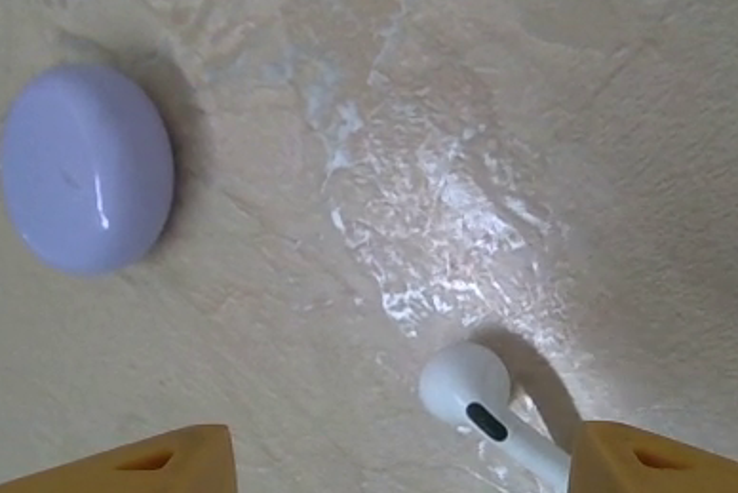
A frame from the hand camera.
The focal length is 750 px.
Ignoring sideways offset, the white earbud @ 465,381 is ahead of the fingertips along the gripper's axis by 3 cm.
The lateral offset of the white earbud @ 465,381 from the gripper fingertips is 1 cm right.
